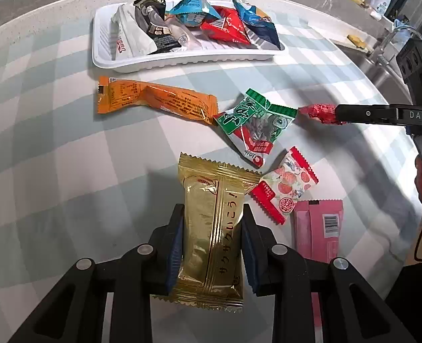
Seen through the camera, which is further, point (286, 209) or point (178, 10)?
point (178, 10)

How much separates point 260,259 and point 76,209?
0.497 feet

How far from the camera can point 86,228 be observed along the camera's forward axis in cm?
14.4

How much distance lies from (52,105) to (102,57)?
0.084 meters

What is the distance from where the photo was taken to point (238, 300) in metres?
0.098

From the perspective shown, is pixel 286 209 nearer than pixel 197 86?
Yes

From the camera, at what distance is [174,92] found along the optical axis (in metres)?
0.194

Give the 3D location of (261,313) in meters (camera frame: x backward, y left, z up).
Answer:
(-0.143, -0.041, -0.121)

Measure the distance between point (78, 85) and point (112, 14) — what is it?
0.629ft

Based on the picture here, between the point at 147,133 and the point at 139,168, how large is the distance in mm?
38

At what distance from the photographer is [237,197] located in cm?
11.9

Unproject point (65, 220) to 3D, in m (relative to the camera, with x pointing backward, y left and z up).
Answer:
(-0.141, 0.123, -0.044)

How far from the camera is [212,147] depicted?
0.205 m

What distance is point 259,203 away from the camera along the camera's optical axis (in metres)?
0.188

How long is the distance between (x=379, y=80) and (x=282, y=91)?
1.230 metres

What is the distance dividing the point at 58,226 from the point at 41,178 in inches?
2.01

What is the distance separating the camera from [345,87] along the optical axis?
365mm

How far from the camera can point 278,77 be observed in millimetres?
299

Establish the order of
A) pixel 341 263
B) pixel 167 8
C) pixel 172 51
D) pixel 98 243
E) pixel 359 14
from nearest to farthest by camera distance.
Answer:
pixel 341 263 → pixel 98 243 → pixel 172 51 → pixel 167 8 → pixel 359 14

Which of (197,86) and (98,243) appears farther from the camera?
(197,86)

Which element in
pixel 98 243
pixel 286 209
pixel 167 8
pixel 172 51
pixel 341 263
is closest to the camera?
pixel 341 263

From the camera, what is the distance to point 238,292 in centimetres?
10.0

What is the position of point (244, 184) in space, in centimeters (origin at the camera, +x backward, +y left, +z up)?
(-12.3, -2.0, -0.8)
